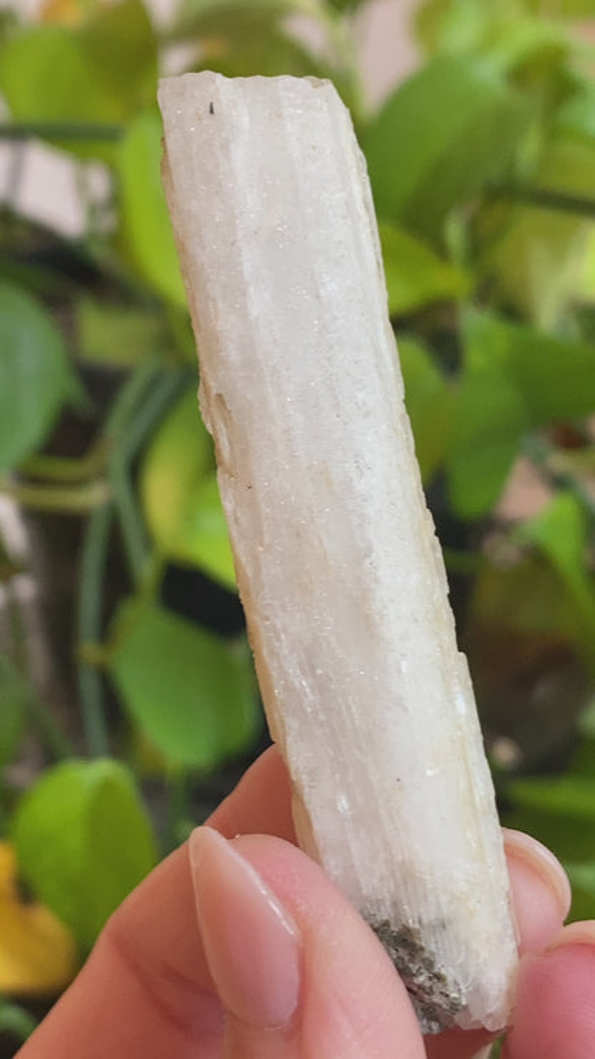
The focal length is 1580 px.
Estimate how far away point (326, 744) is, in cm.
19.5
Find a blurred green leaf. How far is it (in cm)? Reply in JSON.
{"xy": [484, 421], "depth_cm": 31.6}
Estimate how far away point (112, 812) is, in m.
0.28
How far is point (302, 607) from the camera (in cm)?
19.3
